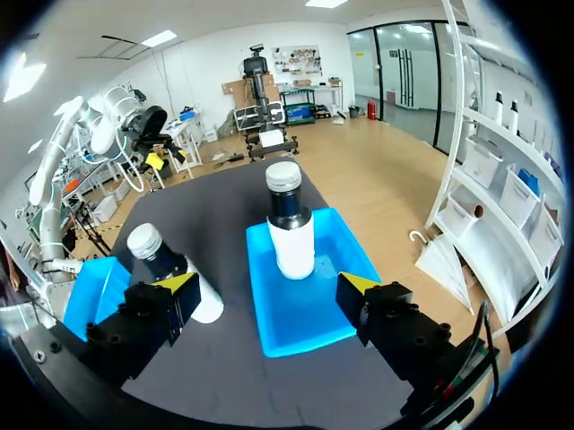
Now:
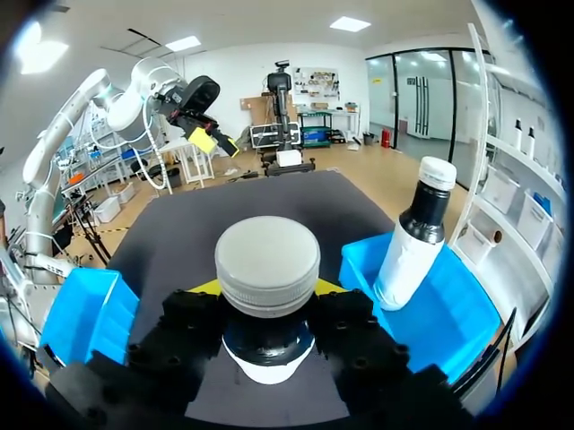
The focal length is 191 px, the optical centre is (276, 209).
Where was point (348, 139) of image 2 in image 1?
[333, 113]
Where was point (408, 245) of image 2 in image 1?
[274, 231]
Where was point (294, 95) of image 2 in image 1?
[275, 74]
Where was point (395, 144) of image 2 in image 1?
[381, 116]
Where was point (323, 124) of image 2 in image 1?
[306, 101]
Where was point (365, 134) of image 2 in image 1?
[350, 108]
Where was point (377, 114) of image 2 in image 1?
[362, 86]
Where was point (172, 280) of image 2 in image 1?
hidden
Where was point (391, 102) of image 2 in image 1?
[375, 75]
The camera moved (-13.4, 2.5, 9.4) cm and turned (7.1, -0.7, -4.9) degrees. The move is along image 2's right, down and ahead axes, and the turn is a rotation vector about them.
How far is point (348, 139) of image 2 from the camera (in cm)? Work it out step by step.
In image 1: (333, 113)
Lens distortion: too large to triangulate
Depth by eye ≈ 401.0 cm
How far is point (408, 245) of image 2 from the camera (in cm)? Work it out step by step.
In image 1: (274, 231)
Lens distortion: too large to triangulate
Depth by eye ≈ 15.2 cm
